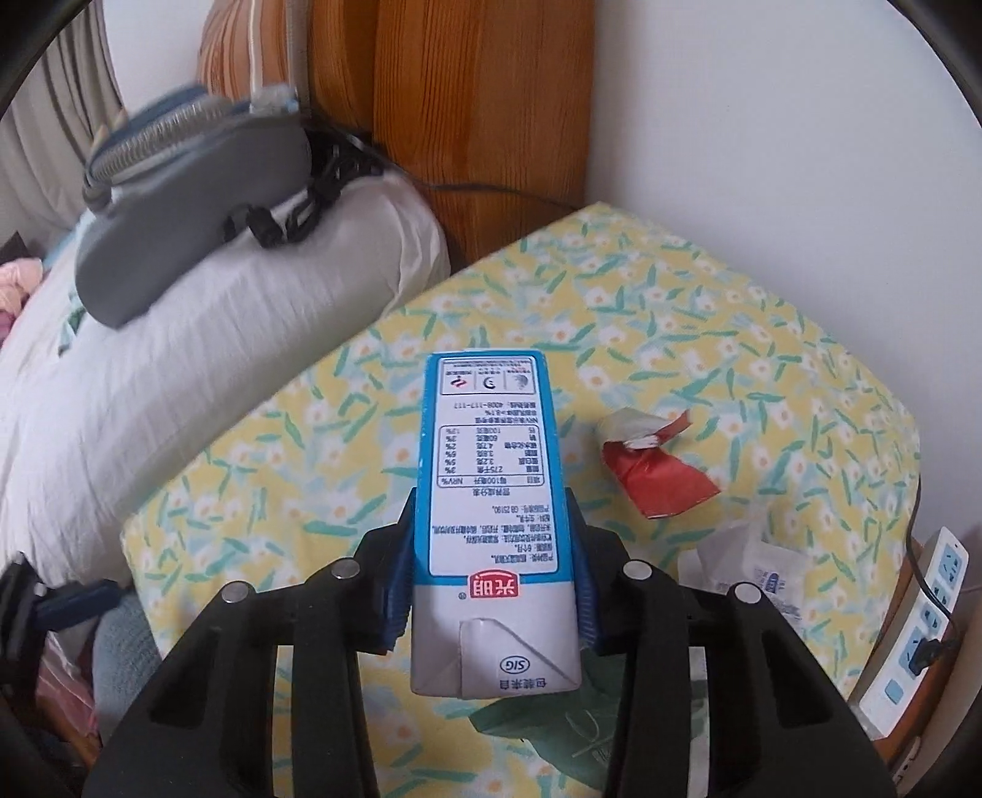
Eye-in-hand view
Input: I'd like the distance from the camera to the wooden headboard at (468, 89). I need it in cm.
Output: 19.2 centimeters.
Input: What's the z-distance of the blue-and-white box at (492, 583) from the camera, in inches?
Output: 3.6 inches.
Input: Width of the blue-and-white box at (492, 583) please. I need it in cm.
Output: 4.4 centimeters.
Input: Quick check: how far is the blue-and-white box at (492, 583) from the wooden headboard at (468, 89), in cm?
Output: 28.1 centimeters.
